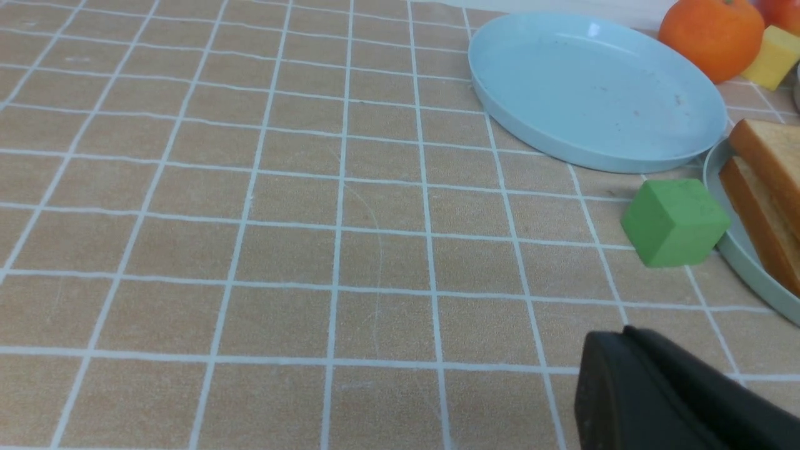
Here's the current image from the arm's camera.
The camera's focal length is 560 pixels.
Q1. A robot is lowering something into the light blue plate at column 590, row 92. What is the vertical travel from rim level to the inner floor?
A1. 0.7in

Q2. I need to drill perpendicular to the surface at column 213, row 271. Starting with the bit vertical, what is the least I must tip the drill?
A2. 0°

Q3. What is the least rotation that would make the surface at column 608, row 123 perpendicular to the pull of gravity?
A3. 1°

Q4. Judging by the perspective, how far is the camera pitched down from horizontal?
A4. 46°

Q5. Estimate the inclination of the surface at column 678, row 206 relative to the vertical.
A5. 88°

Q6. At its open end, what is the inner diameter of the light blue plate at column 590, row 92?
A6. 6.7in

